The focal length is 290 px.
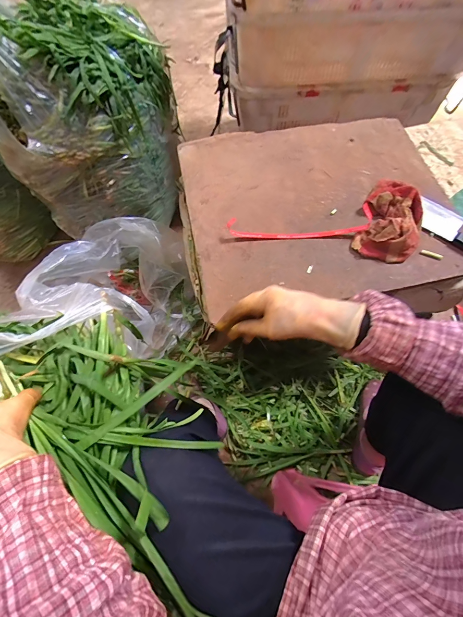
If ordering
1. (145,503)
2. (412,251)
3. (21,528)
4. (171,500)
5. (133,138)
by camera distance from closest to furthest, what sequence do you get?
(21,528), (145,503), (171,500), (412,251), (133,138)

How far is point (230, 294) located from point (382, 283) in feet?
0.914

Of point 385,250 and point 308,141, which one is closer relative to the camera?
point 385,250

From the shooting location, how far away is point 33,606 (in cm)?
19.8

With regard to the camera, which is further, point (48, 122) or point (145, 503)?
point (48, 122)

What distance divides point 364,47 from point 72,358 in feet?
3.154

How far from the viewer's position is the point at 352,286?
1.741 ft

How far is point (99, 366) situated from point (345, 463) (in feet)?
2.155

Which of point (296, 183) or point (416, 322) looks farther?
point (296, 183)

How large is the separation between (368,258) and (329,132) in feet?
1.098

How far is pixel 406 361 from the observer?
0.351m

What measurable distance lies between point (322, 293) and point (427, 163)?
0.409 m

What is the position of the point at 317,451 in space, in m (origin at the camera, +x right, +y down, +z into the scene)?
(0.218, 0.362, 0.735)

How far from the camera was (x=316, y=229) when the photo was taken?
57.5cm

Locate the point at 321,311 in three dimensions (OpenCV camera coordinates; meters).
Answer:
(0.116, 0.004, 0.373)

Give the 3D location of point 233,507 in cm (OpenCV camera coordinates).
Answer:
(0.3, 24.5, 35.8)

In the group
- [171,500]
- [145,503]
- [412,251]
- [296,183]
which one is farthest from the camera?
[296,183]

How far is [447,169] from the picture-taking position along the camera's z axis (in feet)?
2.066

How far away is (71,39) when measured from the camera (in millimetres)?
554

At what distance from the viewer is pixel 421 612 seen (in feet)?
0.671

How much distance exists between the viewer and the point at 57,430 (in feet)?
1.224

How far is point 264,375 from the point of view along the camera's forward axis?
0.802m

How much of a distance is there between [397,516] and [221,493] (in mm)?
208
